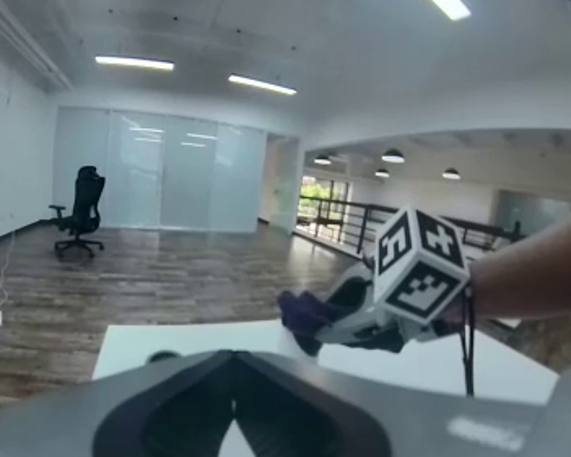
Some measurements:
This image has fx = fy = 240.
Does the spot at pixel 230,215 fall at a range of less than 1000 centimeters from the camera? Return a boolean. True
